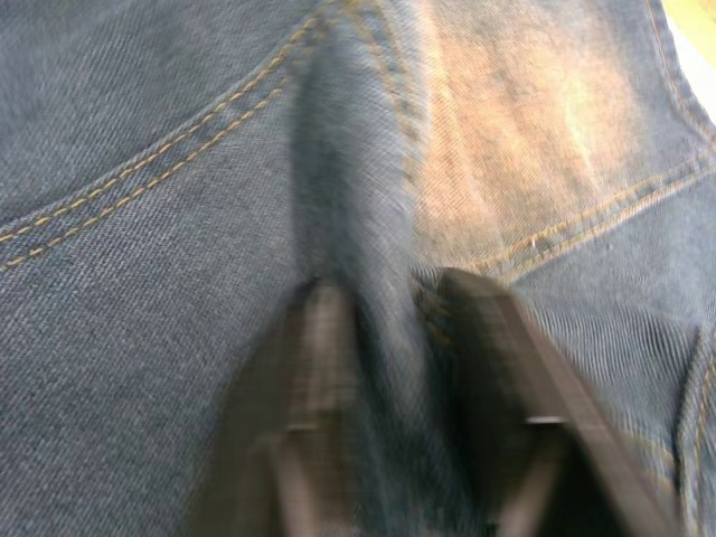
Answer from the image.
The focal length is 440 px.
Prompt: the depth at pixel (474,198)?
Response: 4 inches

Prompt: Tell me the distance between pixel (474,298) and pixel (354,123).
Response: 2 inches

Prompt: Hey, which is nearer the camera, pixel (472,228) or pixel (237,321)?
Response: pixel (237,321)

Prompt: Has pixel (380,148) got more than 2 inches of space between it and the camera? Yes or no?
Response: yes

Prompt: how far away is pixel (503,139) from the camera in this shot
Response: 5 inches

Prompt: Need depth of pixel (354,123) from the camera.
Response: 4 inches

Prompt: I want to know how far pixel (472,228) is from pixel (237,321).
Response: 2 inches

